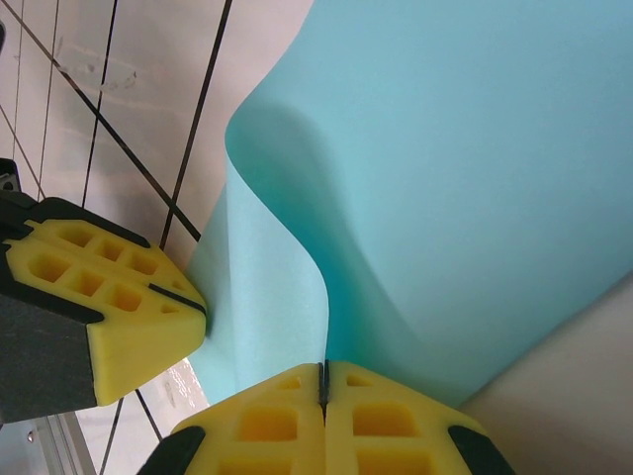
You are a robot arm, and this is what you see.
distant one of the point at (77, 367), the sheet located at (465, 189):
the point at (77, 367)
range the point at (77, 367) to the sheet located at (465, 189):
4.7 in
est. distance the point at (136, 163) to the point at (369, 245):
5.4 in
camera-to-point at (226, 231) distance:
5.3 in
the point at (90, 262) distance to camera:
5.0 in
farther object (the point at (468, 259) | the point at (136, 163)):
the point at (136, 163)
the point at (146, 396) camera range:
7.4 in
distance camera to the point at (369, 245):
3.7 in
